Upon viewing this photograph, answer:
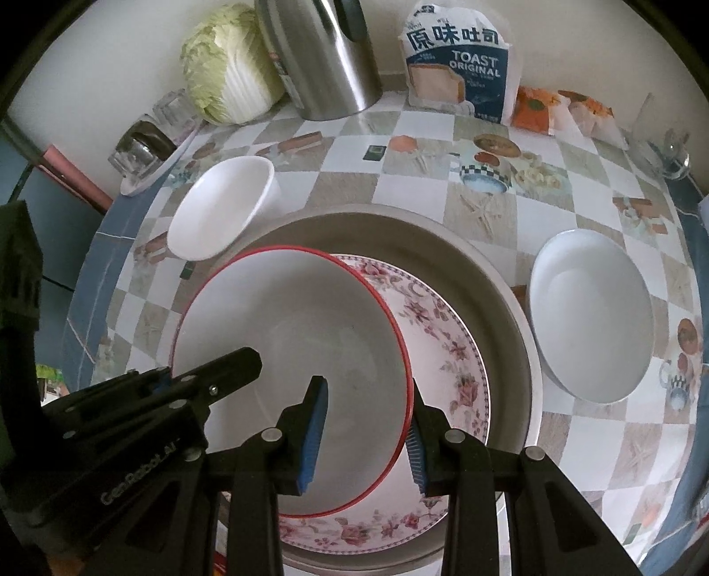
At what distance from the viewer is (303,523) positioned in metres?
0.132

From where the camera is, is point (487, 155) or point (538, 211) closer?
point (538, 211)

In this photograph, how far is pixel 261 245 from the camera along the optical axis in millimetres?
173

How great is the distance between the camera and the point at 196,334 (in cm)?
12.1

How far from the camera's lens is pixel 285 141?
29.8cm

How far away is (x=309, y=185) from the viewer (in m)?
0.261

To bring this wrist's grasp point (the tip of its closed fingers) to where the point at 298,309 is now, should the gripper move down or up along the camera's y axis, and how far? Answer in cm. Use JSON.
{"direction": "up", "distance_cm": 3.8}

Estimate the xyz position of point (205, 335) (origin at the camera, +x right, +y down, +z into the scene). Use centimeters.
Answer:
(-7.9, 1.2, 12.4)

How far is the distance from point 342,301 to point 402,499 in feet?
0.399

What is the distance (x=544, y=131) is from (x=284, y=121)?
0.353 m

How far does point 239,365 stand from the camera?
126 mm

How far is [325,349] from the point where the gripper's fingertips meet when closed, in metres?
0.033

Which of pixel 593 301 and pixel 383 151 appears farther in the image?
pixel 383 151

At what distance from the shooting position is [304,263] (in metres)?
0.117

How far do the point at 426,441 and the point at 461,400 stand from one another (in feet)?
0.244

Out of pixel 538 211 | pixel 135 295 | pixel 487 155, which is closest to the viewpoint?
pixel 538 211

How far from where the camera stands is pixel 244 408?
138 mm

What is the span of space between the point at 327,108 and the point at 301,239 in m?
0.240

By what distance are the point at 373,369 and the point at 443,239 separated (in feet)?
0.275

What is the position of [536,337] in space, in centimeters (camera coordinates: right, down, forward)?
(9.5, 1.4, 12.4)

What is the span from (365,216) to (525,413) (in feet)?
0.488

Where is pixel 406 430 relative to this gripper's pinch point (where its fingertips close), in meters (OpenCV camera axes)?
(0.015, 0.005, -0.042)

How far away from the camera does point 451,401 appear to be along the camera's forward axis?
0.145m

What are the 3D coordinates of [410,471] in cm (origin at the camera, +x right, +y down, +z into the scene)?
(3.1, 9.5, 14.1)

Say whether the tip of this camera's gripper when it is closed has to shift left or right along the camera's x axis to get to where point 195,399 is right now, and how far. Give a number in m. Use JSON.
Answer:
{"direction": "left", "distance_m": 0.067}

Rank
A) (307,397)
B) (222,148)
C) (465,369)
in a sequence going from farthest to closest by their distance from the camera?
(222,148) → (465,369) → (307,397)

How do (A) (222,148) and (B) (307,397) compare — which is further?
(A) (222,148)
